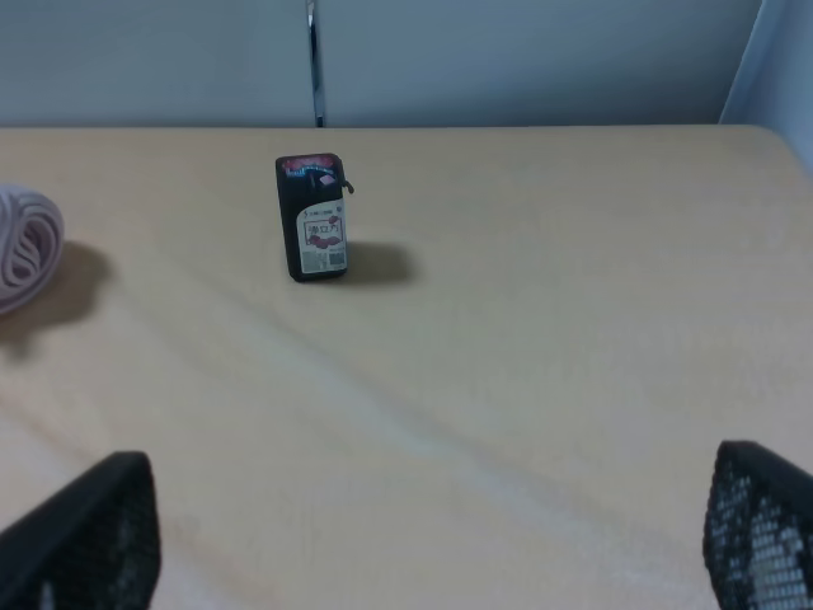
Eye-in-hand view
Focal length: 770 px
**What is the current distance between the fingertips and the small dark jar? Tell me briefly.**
40.0 cm in a straight line.

